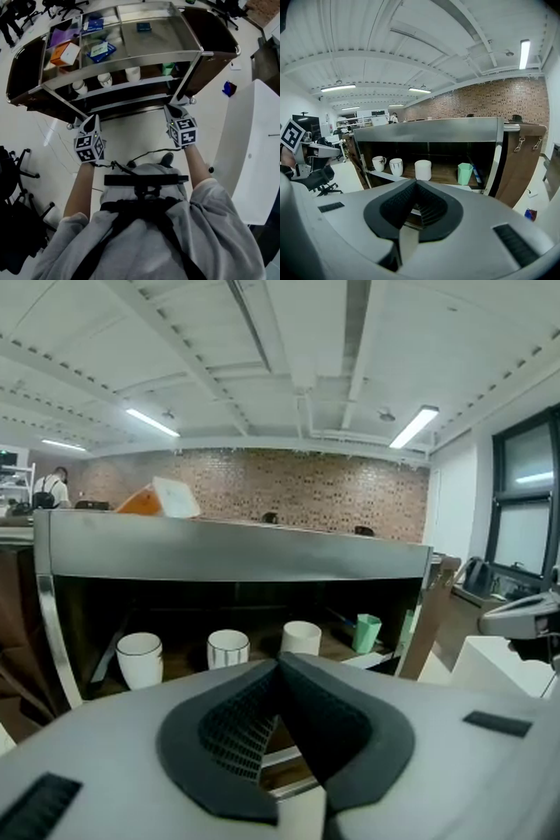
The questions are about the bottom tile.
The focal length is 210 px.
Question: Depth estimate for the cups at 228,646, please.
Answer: 36 cm

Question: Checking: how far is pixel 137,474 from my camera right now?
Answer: 375 cm

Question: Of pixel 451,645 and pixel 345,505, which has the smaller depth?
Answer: pixel 451,645

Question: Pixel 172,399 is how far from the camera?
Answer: 247 cm

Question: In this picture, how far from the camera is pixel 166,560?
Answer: 23 cm

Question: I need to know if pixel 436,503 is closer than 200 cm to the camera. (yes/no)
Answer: no

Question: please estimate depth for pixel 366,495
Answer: 349 cm

